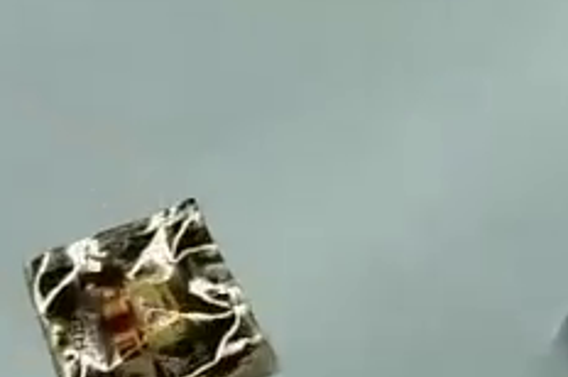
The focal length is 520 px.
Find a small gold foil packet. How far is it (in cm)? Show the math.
Pixel: (145, 314)
Opposite edges: (53, 354), (238, 284)
Size in the image = √((238 − 53)² + (354 − 284)²) = 198 px
Real size ≈ 6.4 cm
Distance = focal length × real size / size in the image = 520 × 6.4 / 198 = 16.8 cm
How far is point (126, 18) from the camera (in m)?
0.23
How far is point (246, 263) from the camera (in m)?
0.17
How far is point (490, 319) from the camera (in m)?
0.16
